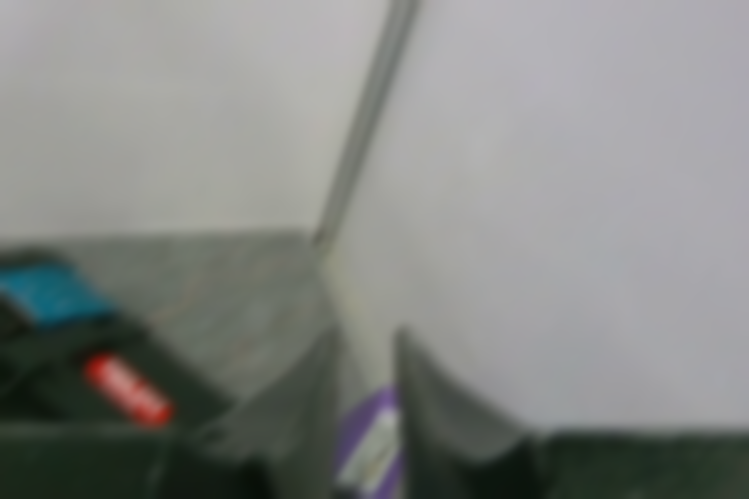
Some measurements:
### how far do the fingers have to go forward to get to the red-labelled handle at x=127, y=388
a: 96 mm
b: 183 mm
a

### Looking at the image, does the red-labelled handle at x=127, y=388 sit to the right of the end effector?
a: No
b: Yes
a

